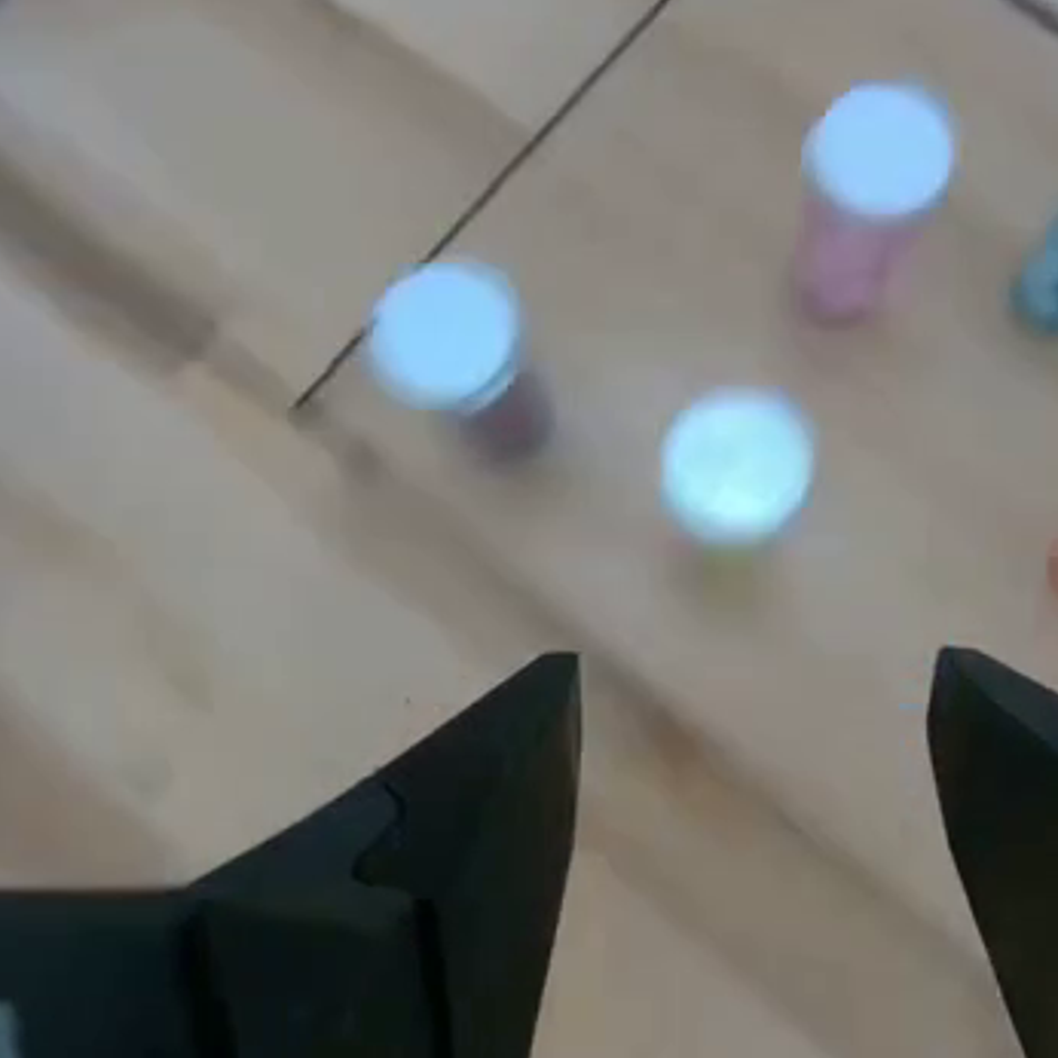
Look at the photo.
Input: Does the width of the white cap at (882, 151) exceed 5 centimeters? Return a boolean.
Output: false
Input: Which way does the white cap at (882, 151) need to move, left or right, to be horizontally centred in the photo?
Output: left
